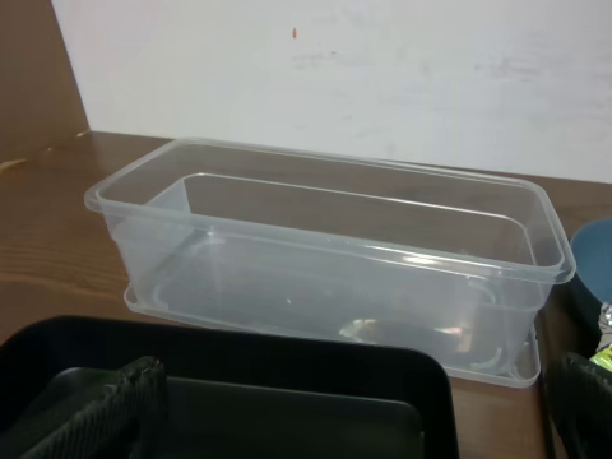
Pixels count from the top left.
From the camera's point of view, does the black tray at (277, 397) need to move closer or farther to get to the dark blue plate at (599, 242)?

farther

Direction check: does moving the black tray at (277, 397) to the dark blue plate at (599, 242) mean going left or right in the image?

right

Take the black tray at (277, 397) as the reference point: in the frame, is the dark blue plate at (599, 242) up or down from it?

up

